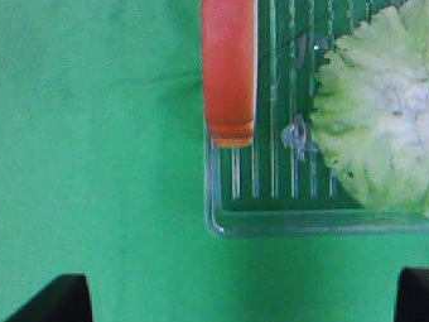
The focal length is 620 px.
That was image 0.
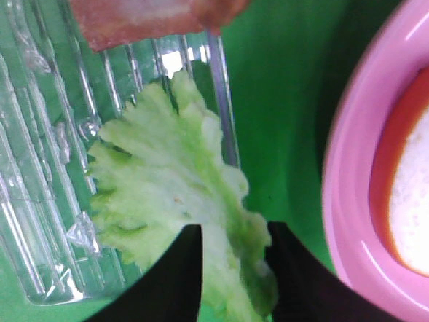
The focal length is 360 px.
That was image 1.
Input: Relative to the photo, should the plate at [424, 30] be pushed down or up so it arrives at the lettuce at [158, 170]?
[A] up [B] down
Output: B
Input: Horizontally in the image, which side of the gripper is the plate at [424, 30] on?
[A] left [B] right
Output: B
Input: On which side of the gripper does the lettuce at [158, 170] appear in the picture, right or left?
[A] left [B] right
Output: A
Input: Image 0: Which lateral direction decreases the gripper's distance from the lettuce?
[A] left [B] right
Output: B
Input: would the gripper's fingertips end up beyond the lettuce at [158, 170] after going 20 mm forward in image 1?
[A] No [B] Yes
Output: A
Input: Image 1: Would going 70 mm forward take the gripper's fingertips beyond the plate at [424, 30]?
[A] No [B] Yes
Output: B
